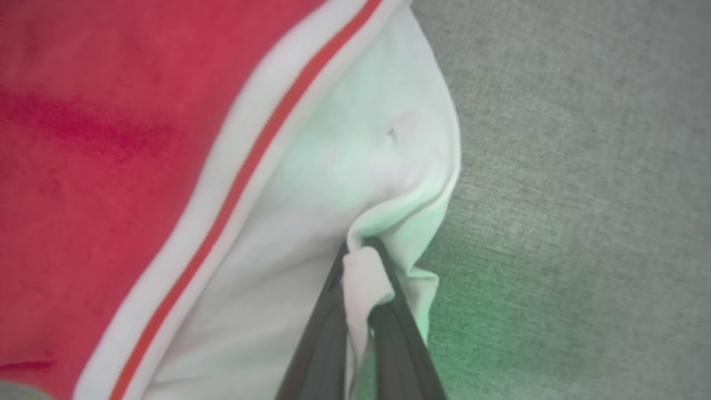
For the log: distance between the point near x=584, y=194 and the white panel near x=345, y=155? Round it. -> 8 cm
How far is the point at x=451, y=164 from where the picture was taken? Round it. -> 9 cm
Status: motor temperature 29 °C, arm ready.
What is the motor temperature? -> 29 °C
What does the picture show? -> A dark gripper pinches the edge of a red and white piece of fabric against a grey background.
What is the depth value of the point near x=584, y=194? Round it. -> 9 cm
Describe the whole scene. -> A red and white cloth item with a red stripe along a white band fills the left and middle of the view. Dark gripper fingers at the bottom pinch a fold of its white part. Behind it is a plain grey textured surface with a greenish tint near the bottom.
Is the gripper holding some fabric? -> Yes, a fold of it.
Roughly how far is the point at x=631, y=16 from the garment near x=83, y=167 in the actual scene? Round it. -> 19 cm
